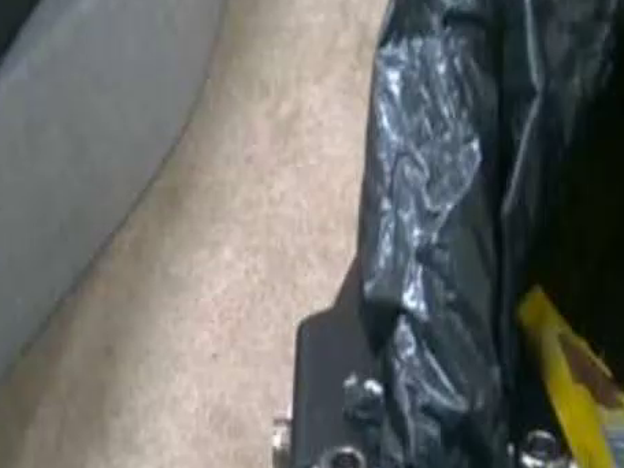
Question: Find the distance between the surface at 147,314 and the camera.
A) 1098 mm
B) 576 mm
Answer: B

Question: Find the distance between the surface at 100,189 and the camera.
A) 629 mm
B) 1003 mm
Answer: A

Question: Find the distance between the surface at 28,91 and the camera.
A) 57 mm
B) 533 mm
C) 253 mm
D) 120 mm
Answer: B

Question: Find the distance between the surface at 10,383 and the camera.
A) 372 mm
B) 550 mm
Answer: B

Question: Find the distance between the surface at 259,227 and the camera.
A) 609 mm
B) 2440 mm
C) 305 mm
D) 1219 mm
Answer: A

